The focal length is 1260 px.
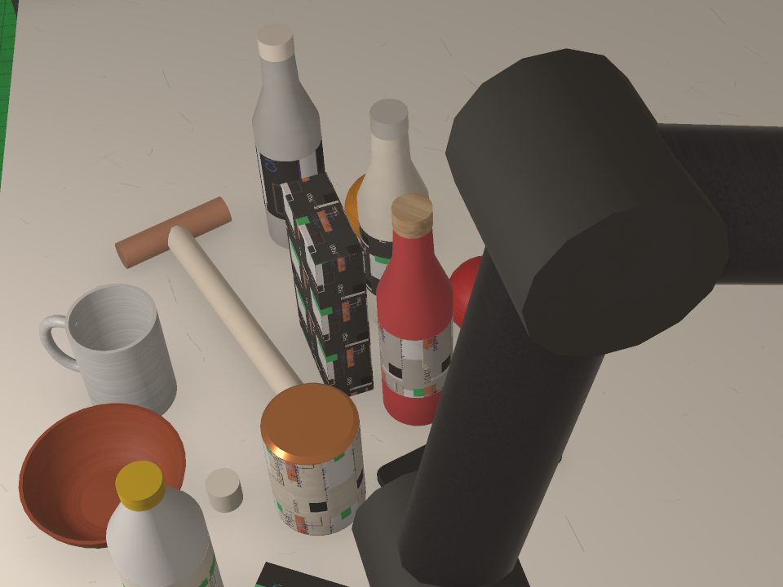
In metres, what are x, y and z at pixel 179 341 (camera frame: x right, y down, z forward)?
(-0.190, 0.043, 1.133)

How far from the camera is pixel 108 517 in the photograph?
1.010m

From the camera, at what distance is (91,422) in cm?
103.6

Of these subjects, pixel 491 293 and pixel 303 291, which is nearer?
pixel 491 293

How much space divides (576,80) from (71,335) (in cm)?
56.9

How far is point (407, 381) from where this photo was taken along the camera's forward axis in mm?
1018

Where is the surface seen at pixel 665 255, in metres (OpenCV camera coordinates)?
(0.119, -0.017, 0.549)

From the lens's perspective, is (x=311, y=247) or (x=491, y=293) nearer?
(x=491, y=293)

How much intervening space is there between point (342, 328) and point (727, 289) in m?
0.374

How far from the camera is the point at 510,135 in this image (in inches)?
22.23

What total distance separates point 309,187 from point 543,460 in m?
0.396

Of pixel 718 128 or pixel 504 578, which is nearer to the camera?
pixel 718 128

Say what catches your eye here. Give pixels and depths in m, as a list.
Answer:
- box [329,283]: 0.969 m

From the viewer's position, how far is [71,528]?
99.8 centimetres

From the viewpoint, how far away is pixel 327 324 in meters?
1.005

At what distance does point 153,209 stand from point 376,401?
0.326 m

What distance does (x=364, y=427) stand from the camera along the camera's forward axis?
1.064 meters

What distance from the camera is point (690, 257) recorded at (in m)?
0.555
